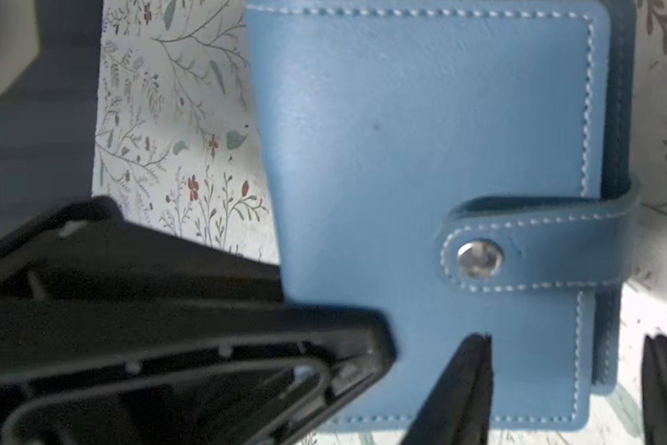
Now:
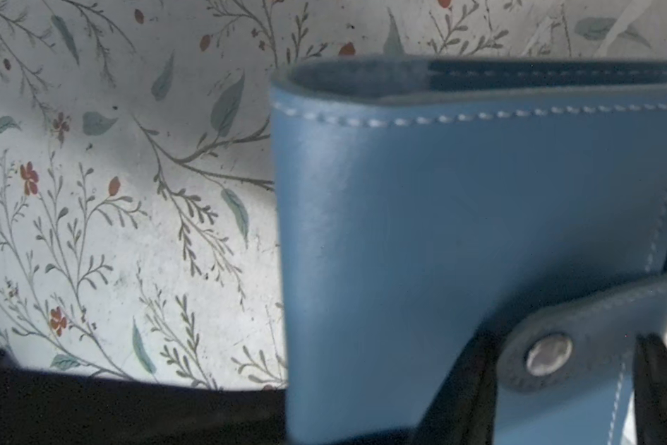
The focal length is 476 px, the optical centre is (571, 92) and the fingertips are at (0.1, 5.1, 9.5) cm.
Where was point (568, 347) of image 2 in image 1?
[498, 256]
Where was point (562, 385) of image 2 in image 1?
[502, 296]
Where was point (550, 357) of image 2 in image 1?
[481, 262]
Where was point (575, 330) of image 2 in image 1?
[503, 241]
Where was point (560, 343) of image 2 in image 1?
[489, 250]
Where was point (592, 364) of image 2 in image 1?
[531, 283]
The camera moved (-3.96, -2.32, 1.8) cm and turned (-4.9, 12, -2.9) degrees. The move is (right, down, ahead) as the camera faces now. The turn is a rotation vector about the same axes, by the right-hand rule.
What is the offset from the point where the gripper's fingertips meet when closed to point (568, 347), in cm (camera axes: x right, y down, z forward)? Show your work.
Match in image 1: (498, 256)
Lens distortion: small
Corrected for the turn = (498, 256) rotated by (4.9, -12, 2.9) degrees = (387, 213)
Shift in x = 387 - 568 = -181 px
Pixels from centre = 387 - 571 = -184 px
Depth = (focal length * move right - pixels from centre * move ahead) / shift = (476 * (-3.96) - (-184) * 1.8) / (-181) = (-1884.96 - (-331.2)) / (-181) = -1553.76 / (-181) = 8.6 cm
Right of the camera ~ 0.0 cm
Down from the camera ~ 4.3 cm
From the fingertips = (right, down, depth) - fingertips = (0.0, 4.3, 8.6) - (0.1, 5.1, 9.5) = (-0.1, -0.8, -0.9) cm
Would closing now pinch that exact spot? maybe
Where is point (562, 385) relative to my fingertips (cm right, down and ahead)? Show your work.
Match in image 1: (502, 296)
Lens distortion: small
Corrected for the turn = (502, 296) rotated by (4.9, -12, 2.9) degrees = (390, 253)
Shift in x = 390 - 562 = -172 px
Pixels from centre = 390 - 571 = -181 px
Depth = (focal length * move right - pixels from centre * move ahead) / shift = (476 * (-3.96) - (-181) * 1.8) / (-172) = (-1884.96 - (-325.8)) / (-172) = -1559.16 / (-172) = 9.1 cm
Right of the camera ~ -0.2 cm
Down from the camera ~ 5.3 cm
From the fingertips = (right, down, depth) - fingertips = (-0.2, 5.3, 9.1) - (0.1, 5.1, 9.5) = (-0.3, 0.2, -0.4) cm
Would closing now pinch that exact spot? yes
